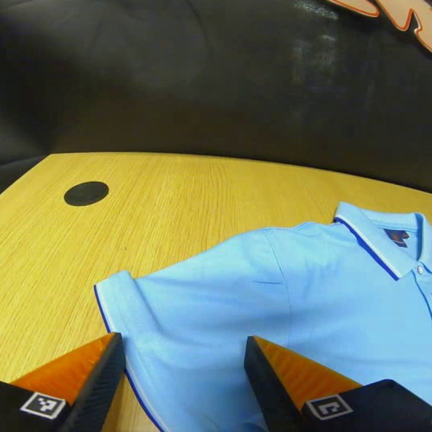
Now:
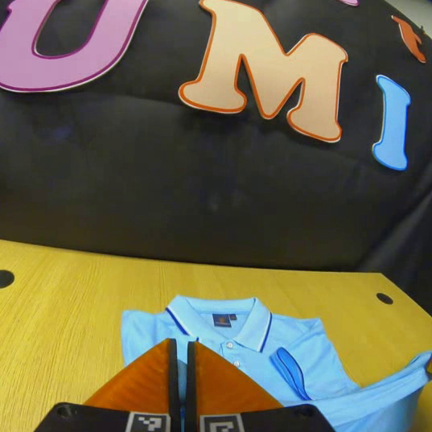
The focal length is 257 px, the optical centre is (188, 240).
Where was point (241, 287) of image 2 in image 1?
[393, 203]
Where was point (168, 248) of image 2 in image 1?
[311, 153]
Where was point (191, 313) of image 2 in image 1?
[368, 225]
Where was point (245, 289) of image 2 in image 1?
[398, 205]
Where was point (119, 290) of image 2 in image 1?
[266, 200]
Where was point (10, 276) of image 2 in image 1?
[101, 187]
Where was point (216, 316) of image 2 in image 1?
[388, 232]
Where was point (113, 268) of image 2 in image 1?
[247, 175]
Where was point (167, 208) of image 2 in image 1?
[313, 101]
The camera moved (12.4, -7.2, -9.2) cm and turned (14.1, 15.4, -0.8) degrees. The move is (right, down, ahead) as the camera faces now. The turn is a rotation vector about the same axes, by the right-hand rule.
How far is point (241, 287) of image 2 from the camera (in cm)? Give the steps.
Match in image 1: (393, 203)
Lens distortion: too large to triangulate
Estimated depth ~ 47.7 cm
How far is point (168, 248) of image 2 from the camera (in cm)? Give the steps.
Match in image 1: (311, 153)
Lens distortion: too large to triangulate
Estimated depth ~ 48.8 cm
